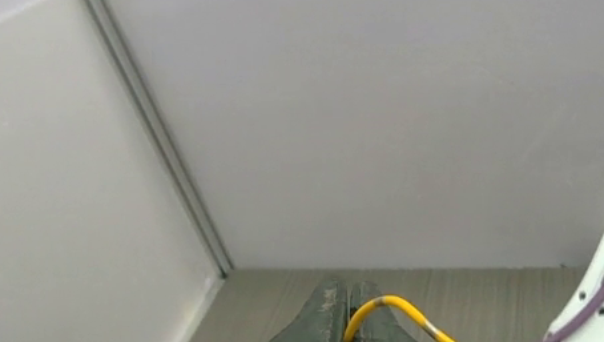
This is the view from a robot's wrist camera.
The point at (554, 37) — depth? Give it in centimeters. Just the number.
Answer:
73
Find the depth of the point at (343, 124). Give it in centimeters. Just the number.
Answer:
90
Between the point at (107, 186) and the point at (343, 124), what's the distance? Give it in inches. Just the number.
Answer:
15
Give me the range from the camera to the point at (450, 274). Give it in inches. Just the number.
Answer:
38
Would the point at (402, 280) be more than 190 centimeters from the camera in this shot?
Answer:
no
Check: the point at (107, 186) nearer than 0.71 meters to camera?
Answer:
no
